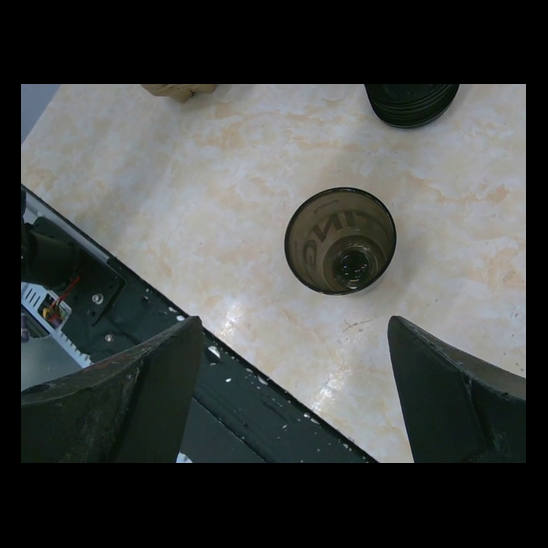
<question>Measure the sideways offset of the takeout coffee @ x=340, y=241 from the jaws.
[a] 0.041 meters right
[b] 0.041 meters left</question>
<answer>a</answer>
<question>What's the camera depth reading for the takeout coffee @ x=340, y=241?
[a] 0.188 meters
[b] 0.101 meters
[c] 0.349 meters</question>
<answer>c</answer>
